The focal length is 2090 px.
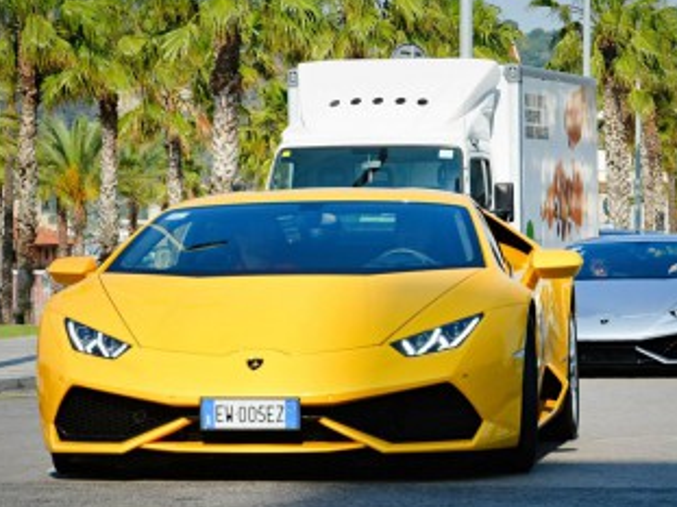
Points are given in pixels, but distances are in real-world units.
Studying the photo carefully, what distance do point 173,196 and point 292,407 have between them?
197 ft

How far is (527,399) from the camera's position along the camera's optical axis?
10158mm

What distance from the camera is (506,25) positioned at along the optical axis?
64.0 meters

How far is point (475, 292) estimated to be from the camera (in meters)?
10.1

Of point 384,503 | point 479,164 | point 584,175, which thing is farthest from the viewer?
point 584,175

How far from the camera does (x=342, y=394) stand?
30.8ft

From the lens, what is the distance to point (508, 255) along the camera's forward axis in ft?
41.9

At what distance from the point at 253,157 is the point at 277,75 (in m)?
13.1

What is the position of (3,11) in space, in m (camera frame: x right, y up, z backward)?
(-7.23, 5.21, -45.25)

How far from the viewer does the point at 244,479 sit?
1006 cm

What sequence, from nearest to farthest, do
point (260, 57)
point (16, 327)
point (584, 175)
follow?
1. point (584, 175)
2. point (16, 327)
3. point (260, 57)

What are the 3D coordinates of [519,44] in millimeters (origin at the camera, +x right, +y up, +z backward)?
(5979, 6918, -68945)

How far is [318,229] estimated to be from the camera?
1130 cm

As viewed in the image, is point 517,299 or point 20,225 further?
point 20,225

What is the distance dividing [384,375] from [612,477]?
1441 mm

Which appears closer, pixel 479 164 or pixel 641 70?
pixel 479 164

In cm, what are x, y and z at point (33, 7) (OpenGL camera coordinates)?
(-767, 619, -5278)

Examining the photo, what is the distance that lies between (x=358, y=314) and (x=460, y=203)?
2.01m

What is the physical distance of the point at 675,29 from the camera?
6203 centimetres

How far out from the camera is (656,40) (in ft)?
193

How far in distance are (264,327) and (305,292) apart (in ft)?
1.24

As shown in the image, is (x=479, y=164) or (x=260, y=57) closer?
(x=479, y=164)

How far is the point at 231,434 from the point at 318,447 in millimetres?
399
